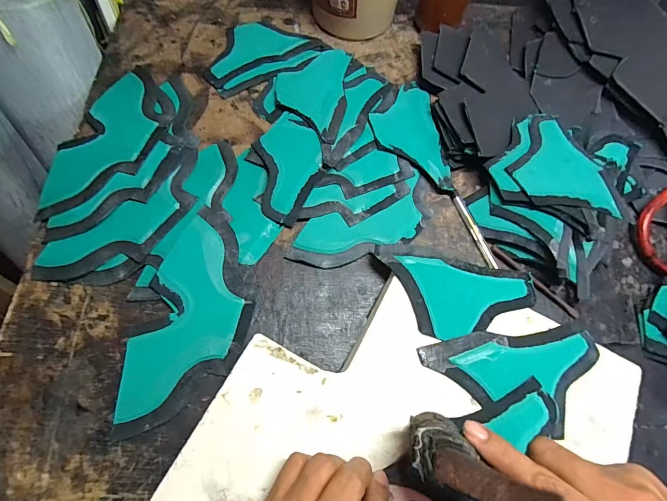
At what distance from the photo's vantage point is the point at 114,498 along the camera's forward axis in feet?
0.838

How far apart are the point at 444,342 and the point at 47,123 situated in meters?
0.482

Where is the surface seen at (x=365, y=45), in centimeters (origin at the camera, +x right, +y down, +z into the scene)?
(4.2, -26.4, 45.8)

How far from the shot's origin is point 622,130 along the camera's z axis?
394mm

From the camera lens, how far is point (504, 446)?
19.8 centimetres

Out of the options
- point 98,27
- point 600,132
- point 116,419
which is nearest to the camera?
point 116,419

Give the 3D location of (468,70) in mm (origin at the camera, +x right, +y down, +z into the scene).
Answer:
(157, -208, 411)

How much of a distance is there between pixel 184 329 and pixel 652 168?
1.671 feet

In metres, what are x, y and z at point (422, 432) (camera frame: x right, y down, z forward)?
(0.054, 0.109, 0.213)

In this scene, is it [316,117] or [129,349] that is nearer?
[129,349]

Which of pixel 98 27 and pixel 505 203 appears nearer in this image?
pixel 505 203

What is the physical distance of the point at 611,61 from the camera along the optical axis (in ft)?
1.322

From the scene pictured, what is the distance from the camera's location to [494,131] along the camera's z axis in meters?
0.389

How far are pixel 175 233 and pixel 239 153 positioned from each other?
10.9cm

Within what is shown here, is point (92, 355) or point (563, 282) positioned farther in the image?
point (563, 282)

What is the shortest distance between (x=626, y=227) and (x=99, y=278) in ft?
1.739

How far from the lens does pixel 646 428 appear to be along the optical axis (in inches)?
11.89

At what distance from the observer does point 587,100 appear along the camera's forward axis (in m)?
0.408

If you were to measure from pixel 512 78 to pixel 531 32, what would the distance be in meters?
0.114

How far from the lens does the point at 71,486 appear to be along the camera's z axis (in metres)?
0.256

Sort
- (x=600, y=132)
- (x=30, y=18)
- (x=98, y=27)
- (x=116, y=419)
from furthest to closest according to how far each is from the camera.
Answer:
(x=98, y=27)
(x=600, y=132)
(x=30, y=18)
(x=116, y=419)

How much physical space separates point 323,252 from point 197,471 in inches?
7.77

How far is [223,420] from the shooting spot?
262 mm
